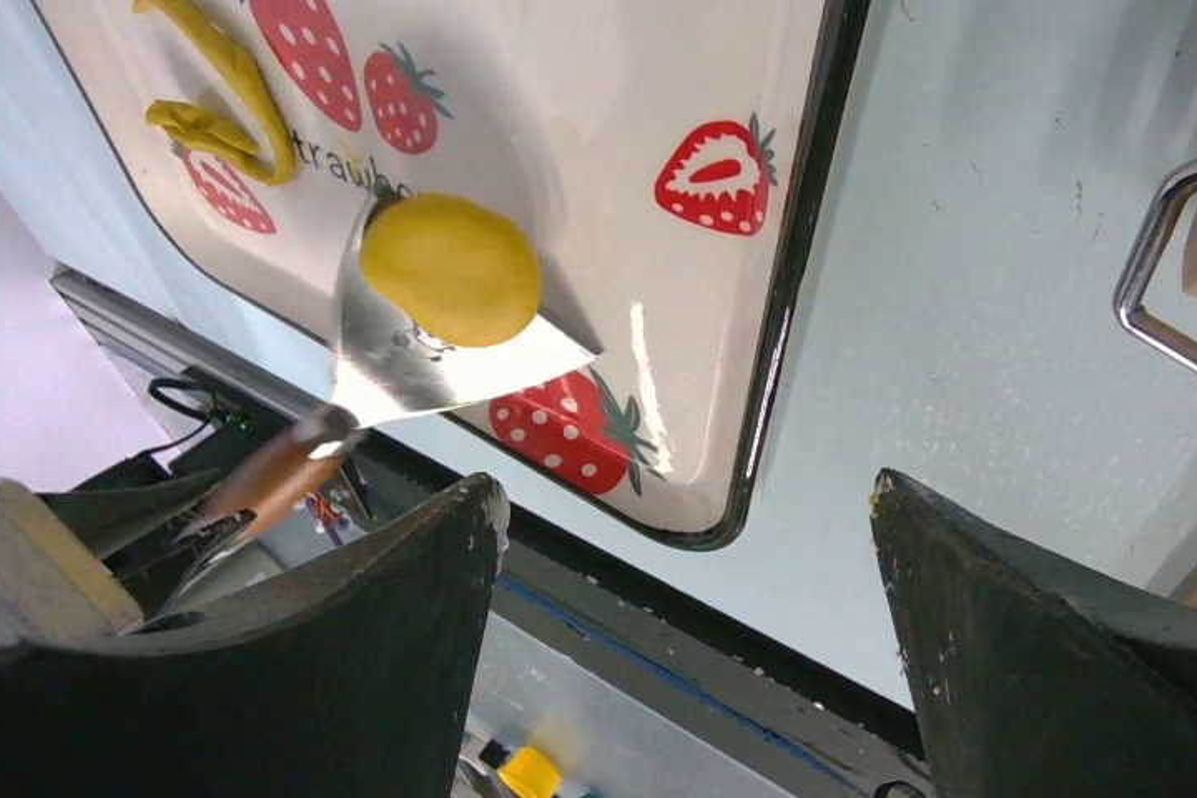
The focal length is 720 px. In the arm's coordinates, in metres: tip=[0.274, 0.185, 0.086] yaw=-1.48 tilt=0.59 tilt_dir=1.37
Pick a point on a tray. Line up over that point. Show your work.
Tray: pixel (594, 82)
Where the gripper would land: (834, 313)
Gap right in the picture ≈ -0.073 m
Gap up in the picture ≈ 0.050 m
Picture right, in the arm's axes = (cos(yaw), sin(yaw)) = (cos(-1.48), sin(-1.48)) = (0.091, -0.996)
Picture up, in the arm's axes = (-sin(yaw), cos(yaw)) = (0.996, 0.091)
Move = gap right × picture right + gap up × picture up = -0.073 × (0.091, -0.996) + 0.050 × (0.996, 0.091) = (0.043, 0.077) m
Goal = tip + move = (0.274, 0.185) + (0.043, 0.077) = (0.317, 0.262) m
Length of the move = √(0.043² + 0.077²) = 0.088 m
Lined up to begin with (within 0.02 m)? 0.088 ≥ 0.02, so no
